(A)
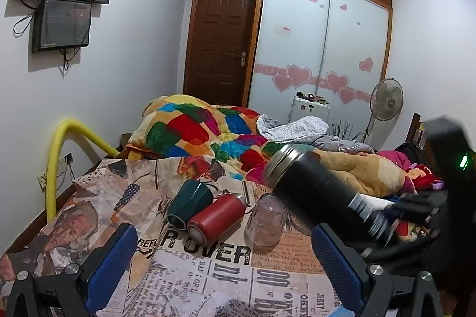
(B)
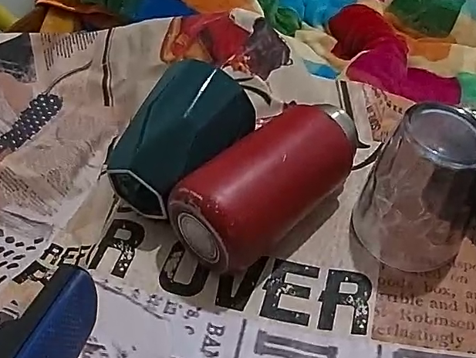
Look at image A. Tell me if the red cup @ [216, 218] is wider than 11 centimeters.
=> No
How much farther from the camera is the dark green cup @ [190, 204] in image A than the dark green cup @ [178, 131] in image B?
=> 10.9 centimeters
